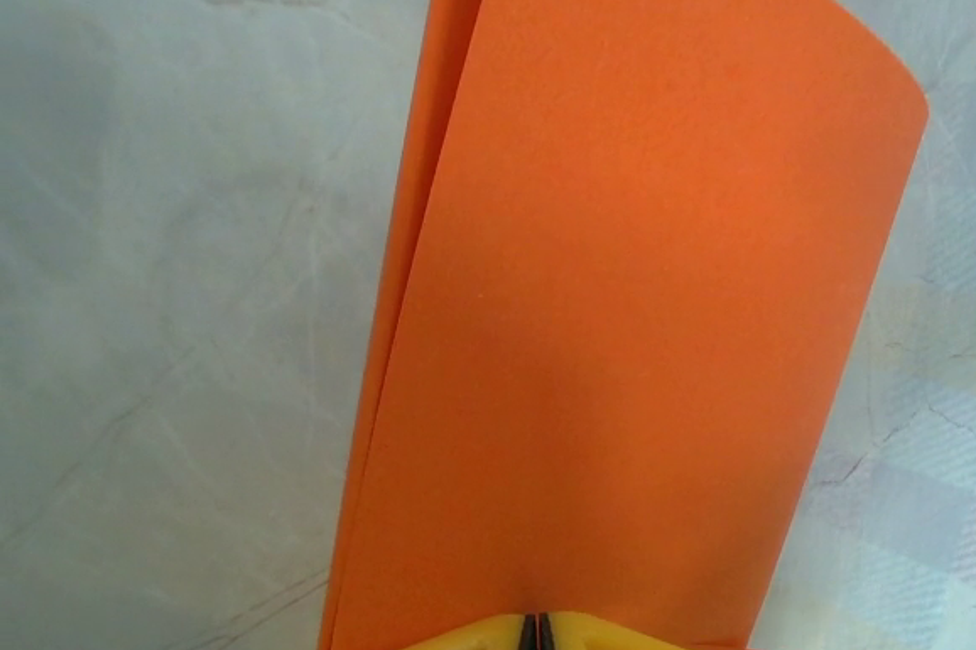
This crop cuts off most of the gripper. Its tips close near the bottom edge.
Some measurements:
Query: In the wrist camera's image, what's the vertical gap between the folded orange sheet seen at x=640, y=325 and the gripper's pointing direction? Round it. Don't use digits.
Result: Up four centimetres
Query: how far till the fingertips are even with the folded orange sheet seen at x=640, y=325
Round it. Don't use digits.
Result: Two centimetres
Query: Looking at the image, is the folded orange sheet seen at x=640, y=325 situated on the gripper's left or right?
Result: Right
